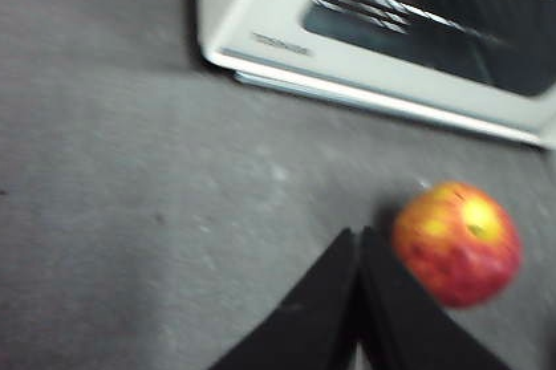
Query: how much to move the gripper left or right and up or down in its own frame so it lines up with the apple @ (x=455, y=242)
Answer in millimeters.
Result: Right by 54 mm, then down by 127 mm
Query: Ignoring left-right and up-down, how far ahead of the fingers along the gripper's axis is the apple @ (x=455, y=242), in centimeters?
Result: 19.0 cm
